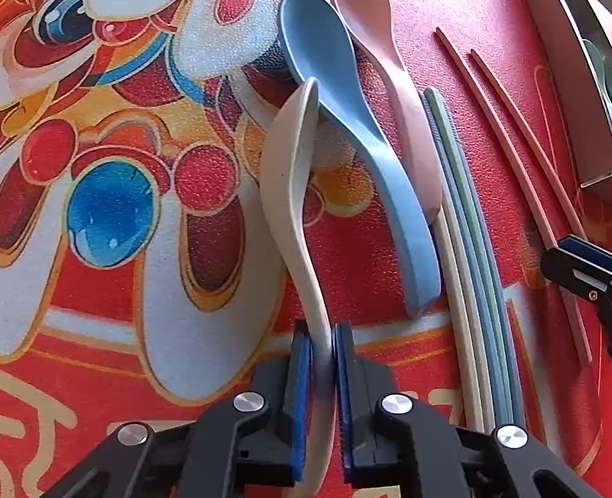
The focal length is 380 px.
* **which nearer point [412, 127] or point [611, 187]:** Point [412, 127].
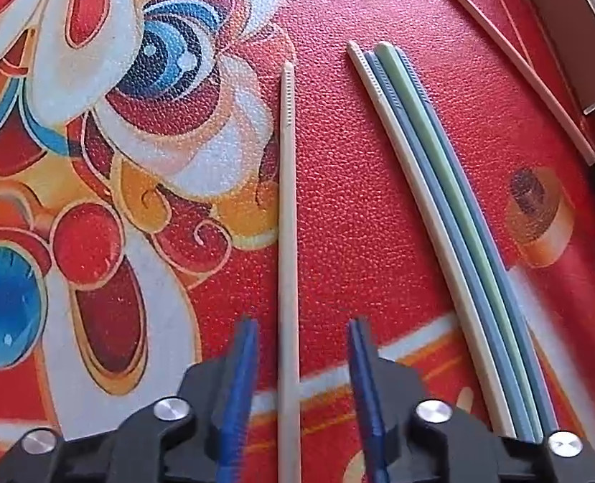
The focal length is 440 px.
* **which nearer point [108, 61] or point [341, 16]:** Point [108, 61].
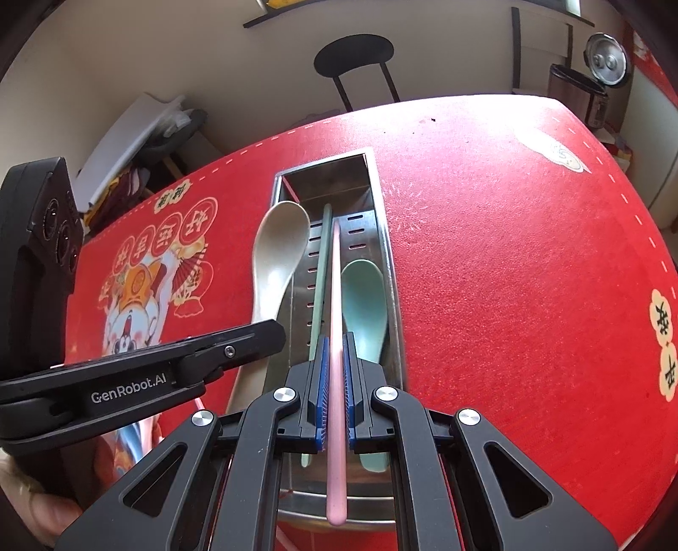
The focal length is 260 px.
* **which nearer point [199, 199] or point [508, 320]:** Point [508, 320].
